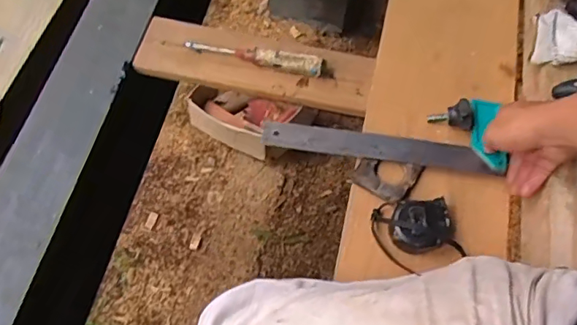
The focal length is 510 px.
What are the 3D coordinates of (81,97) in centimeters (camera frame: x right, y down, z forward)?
(-27.8, -8.7, 68.2)

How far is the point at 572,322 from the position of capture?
36.8 centimetres

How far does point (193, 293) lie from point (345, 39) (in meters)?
1.081

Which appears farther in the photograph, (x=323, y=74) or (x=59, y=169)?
(x=323, y=74)

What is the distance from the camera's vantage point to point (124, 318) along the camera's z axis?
147.4 centimetres

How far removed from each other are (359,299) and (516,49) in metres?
0.466

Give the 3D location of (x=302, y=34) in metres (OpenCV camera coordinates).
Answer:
(0.053, -0.477, 1.903)

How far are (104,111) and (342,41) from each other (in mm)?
1385

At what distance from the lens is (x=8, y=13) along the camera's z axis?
798mm

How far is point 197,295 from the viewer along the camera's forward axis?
4.863 feet

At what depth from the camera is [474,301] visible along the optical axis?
1.327 feet

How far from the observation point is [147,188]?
1.664 metres

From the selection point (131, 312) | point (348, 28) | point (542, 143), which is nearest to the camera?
point (542, 143)

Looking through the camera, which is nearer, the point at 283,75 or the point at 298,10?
the point at 283,75

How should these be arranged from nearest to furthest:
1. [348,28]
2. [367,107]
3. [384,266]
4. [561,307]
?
[561,307]
[384,266]
[367,107]
[348,28]

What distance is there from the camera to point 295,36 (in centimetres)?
190.8

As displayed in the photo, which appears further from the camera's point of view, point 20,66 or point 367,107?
point 20,66

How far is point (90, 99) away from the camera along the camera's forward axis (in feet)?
2.248

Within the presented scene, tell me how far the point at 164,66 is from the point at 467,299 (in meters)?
0.501

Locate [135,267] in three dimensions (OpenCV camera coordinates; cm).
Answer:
(-46.1, 31.6, 153.3)

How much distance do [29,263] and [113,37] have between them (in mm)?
333

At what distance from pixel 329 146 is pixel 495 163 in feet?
0.675

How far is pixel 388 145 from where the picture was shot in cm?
64.7
